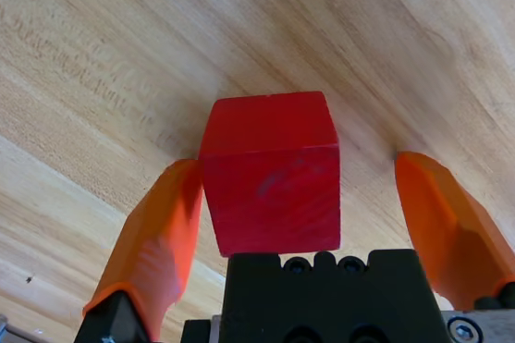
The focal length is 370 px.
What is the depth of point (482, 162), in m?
0.150
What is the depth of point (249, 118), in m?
0.118
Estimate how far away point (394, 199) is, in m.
0.159
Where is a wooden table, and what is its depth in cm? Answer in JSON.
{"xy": [445, 6], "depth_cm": 12.0}
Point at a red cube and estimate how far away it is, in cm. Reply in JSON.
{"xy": [271, 174], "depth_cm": 10.4}
